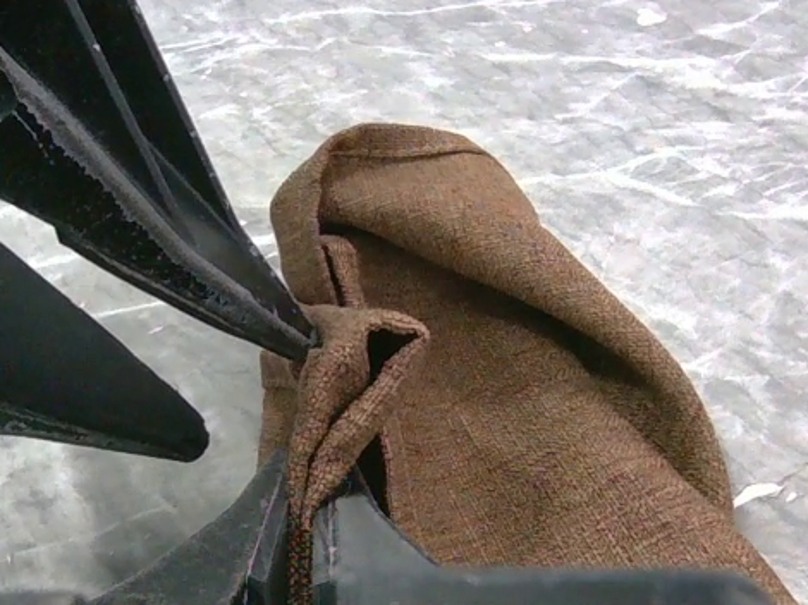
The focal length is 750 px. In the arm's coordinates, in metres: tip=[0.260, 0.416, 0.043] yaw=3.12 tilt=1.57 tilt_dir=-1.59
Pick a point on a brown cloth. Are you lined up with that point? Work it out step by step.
Brown cloth: pixel (483, 373)
Where the gripper would land, going straight down: (314, 468)
Offset right in the picture ≈ 0.037 m
Offset up in the picture ≈ 0.033 m
Picture right, in the arm's axes = (cos(yaw), sin(yaw)) = (cos(3.12), sin(3.12)) = (-1.000, 0.022)
Picture up, in the arm's axes = (-sin(yaw), cos(yaw)) = (-0.022, -1.000)
Move = offset right × picture right + offset up × picture up = 0.037 × (-1.000, 0.022) + 0.033 × (-0.022, -1.000) = (-0.038, -0.032) m
Target = tip + move = (0.260, 0.416) + (-0.038, -0.032) = (0.222, 0.384) m
Length of the move = √((-0.038)² + (-0.032)²) = 0.050 m
Lined up (within 0.02 m)? 0.050 ≥ 0.02, so no
